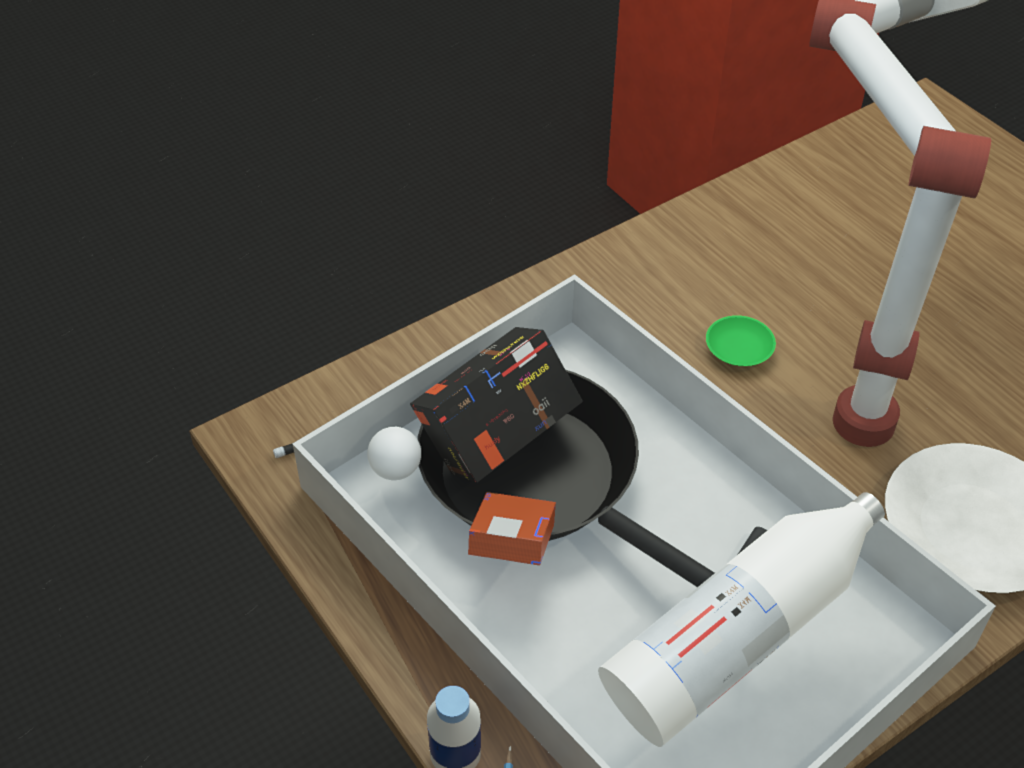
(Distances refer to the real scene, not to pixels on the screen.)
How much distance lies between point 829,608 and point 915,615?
86 mm

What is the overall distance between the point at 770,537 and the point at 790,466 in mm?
195

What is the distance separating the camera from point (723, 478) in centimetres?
148.2

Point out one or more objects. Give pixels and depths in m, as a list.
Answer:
- ball [394,453]: 1.400 m

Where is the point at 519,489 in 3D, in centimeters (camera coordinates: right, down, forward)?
(0.8, 11.5, 146.6)

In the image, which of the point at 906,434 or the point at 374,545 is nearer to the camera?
the point at 374,545

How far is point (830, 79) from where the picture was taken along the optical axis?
8.254ft

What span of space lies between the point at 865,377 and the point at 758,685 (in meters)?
0.365

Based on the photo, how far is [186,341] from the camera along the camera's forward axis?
8.186ft

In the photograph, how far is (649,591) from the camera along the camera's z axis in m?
1.384

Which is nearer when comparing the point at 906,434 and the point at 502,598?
the point at 502,598

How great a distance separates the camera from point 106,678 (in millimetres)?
2028

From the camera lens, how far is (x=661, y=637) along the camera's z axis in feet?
3.938

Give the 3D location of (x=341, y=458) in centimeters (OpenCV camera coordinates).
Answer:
(-18.8, 8.2, 148.6)

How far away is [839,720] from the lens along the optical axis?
1288mm

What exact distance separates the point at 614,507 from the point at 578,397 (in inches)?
4.94

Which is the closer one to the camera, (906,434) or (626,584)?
(626,584)

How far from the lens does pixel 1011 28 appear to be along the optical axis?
3.183m
